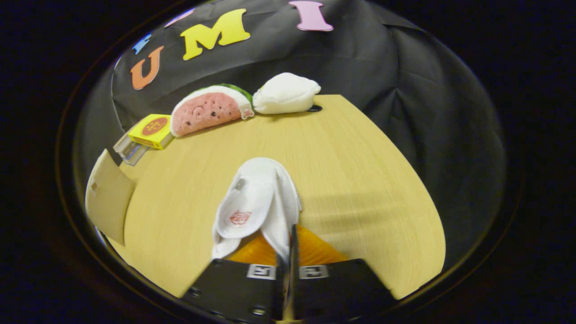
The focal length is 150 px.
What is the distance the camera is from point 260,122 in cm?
39.4

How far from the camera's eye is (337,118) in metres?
0.372

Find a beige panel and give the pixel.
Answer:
(108,198)

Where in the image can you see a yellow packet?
(152, 130)

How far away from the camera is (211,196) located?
20.2 cm

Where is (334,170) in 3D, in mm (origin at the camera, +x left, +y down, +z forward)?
(-69, 12, 231)

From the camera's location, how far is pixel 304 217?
16.9cm

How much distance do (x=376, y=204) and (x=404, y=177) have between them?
96 millimetres

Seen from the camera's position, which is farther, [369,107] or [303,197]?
[369,107]

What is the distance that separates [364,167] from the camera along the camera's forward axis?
230 millimetres

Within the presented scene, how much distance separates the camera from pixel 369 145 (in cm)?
27.7

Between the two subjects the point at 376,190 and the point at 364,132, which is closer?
the point at 376,190

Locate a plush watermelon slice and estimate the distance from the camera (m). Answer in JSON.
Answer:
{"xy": [209, 109], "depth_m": 0.337}

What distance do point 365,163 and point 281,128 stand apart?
21.9 centimetres

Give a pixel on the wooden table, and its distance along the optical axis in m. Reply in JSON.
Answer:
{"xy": [360, 180], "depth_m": 0.210}

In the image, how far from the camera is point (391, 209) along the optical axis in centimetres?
16.0

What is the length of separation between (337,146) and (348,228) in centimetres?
18.5

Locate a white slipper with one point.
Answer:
(254,202)

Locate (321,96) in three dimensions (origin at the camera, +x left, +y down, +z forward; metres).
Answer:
(-0.124, -0.324, 0.535)

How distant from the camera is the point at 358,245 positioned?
128 mm

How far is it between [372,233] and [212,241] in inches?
7.91

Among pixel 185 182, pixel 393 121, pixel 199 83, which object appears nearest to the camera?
pixel 185 182

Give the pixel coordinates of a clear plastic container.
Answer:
(130,152)
